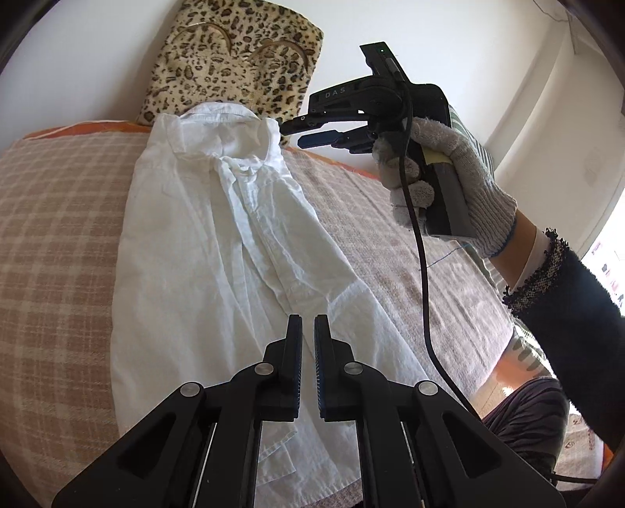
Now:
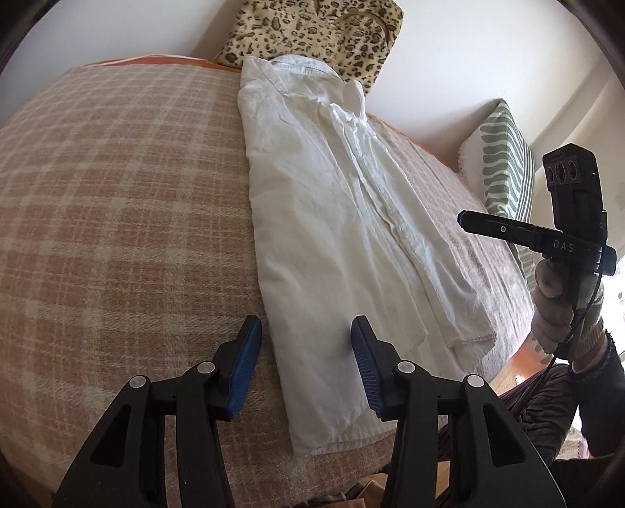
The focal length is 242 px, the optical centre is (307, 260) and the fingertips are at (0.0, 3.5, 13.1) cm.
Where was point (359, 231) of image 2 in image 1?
[217, 314]
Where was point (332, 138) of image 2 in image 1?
[220, 198]
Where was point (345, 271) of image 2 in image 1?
[193, 367]
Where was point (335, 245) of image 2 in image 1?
[183, 339]
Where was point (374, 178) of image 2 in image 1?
[266, 234]
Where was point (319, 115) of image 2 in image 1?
[212, 173]
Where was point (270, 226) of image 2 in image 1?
[117, 329]
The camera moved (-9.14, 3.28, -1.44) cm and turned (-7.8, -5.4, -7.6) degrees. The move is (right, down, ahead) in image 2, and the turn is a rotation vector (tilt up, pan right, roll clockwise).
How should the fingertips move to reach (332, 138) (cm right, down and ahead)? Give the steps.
Match in image 1: (220, 198)
Lens distortion: too large to triangulate
Estimated depth ≈ 24.8 cm
Right of the camera ≈ 2.8 cm
Down from the camera ≈ -13.7 cm
Offset = (right, down, depth) - fingertips = (2.8, -13.7, 24.8) - (0.0, 3.5, 13.1) = (2.8, -17.2, 11.7) cm
Between the fingers? no
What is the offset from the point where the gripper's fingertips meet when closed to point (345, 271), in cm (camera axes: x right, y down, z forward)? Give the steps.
Match in image 1: (193, 367)
Lens distortion: too large to triangulate
Estimated depth ≈ 15.3 cm
Right of the camera = (x - centre x) × depth / focal length = (345 - 307) × 15.3 / 242 = 2.4 cm
Down from the camera = (y - centre y) × depth / focal length = (271 - 260) × 15.3 / 242 = 0.7 cm
Offset = (right, down, depth) - fingertips = (2.4, 0.7, 15.3) - (0.0, 3.5, 13.1) = (2.4, -2.8, 2.2) cm
Between the fingers? no
